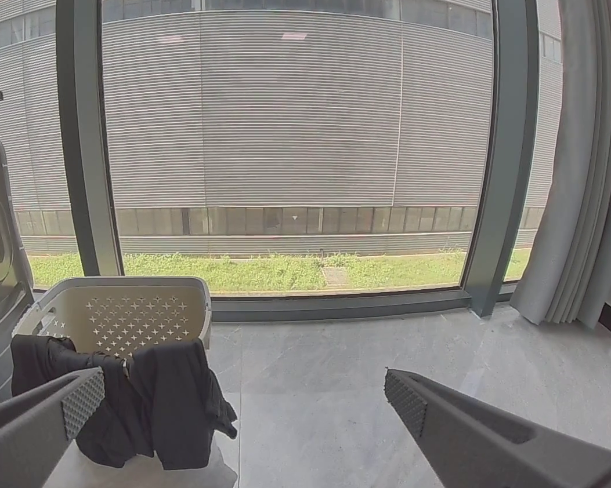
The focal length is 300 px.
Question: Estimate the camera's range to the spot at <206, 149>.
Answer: approx. 0.917 meters

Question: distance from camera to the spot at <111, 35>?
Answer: approx. 0.696 meters

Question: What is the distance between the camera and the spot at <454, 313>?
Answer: approx. 1.254 meters

